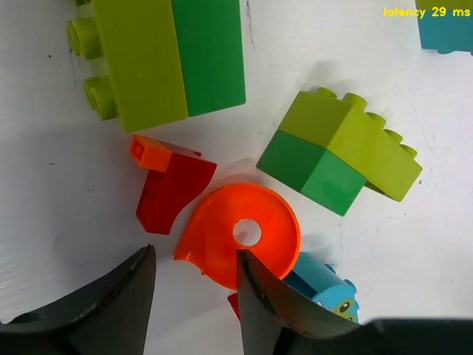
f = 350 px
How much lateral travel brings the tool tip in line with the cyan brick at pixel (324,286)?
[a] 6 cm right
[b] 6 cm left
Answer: a
